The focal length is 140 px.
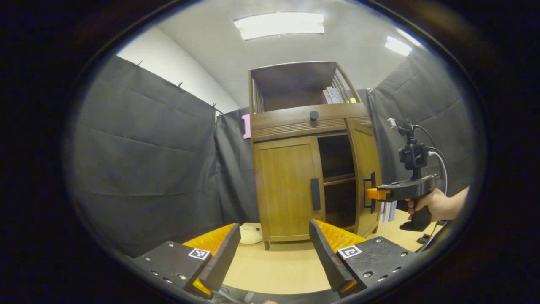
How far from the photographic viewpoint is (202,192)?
122.3 cm

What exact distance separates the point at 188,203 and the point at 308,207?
1055 millimetres

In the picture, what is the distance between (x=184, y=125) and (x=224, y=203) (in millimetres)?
1090

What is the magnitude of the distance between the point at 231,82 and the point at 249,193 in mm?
2728

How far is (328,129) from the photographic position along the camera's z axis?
59.2 cm

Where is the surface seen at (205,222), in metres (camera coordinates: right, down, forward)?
(-0.650, 0.790, 1.085)

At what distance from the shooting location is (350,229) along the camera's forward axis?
48.3 centimetres

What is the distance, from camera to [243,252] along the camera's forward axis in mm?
577

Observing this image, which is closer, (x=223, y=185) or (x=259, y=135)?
(x=259, y=135)

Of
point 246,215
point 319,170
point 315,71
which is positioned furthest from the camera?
point 246,215

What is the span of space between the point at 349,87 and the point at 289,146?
601 millimetres

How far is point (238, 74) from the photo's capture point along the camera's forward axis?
239.5 cm

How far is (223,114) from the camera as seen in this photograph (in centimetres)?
179.7

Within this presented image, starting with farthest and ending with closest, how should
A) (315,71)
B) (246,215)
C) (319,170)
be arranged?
1. (246,215)
2. (315,71)
3. (319,170)

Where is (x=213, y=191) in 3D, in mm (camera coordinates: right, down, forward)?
(-634, 480, 1385)

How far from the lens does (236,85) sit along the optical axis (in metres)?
2.732

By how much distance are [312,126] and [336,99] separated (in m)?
0.460

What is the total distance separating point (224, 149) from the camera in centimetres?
160.8

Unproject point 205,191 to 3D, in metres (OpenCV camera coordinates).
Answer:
(-0.680, 0.460, 1.270)

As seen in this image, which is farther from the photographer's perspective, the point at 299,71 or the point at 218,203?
the point at 218,203

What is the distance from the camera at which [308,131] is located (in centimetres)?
61.6

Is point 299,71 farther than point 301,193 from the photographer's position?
Yes

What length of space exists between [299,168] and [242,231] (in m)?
0.598
